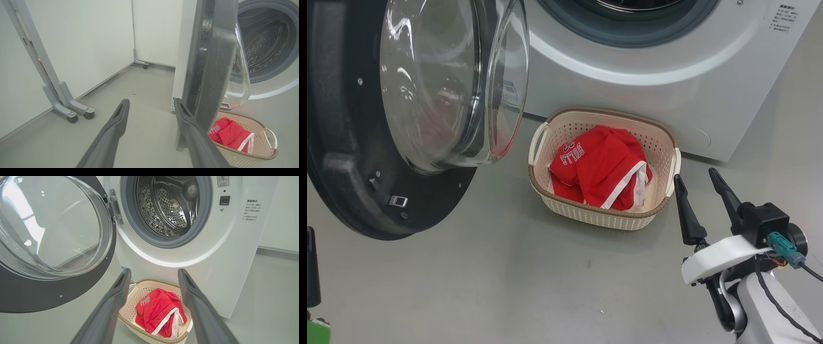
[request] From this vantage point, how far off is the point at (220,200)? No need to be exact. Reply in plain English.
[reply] The depth is 31cm.
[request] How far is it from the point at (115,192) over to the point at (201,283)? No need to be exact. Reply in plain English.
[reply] Around 48cm, point to point.
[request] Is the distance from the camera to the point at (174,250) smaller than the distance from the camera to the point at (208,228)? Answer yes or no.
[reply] No
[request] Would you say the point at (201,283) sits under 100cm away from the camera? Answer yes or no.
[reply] Yes
